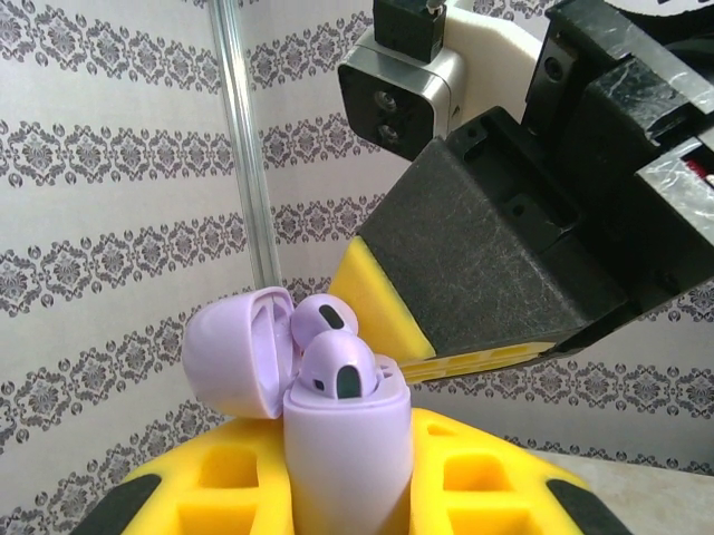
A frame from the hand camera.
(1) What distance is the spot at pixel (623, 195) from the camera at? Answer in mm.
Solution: 91 millimetres
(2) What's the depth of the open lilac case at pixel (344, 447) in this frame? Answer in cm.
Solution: 6.4 centimetres
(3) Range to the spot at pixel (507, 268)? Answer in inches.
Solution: 3.9 inches
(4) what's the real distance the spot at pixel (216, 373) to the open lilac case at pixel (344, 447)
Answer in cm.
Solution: 2.4 centimetres
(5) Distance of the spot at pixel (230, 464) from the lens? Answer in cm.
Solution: 7.6 centimetres
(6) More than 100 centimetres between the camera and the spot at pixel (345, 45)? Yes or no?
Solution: no
